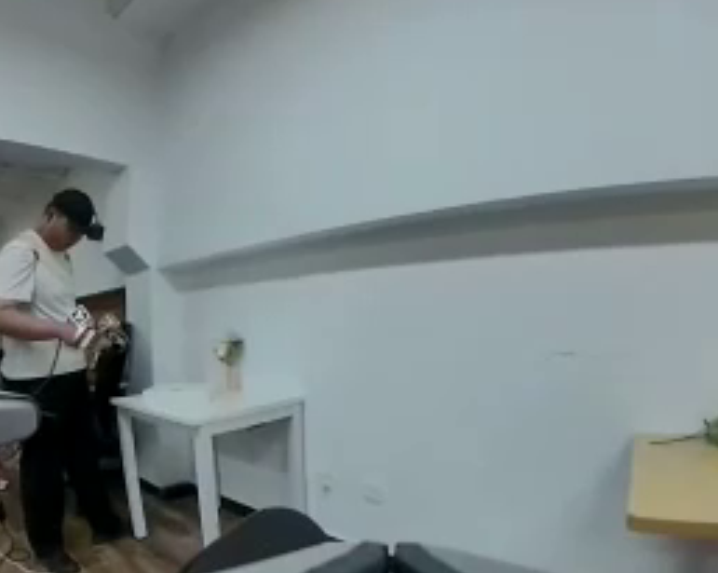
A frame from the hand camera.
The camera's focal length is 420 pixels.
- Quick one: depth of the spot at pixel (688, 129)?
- around 3.3 ft
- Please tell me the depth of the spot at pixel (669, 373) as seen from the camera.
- around 3.6 ft
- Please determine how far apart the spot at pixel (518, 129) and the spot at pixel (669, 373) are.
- around 3.0 ft
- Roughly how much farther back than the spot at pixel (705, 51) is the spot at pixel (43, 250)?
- around 2.5 ft
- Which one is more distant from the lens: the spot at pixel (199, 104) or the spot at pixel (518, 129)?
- the spot at pixel (199, 104)
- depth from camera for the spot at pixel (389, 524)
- around 5.4 ft
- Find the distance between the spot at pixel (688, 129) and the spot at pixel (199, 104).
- around 8.0 ft
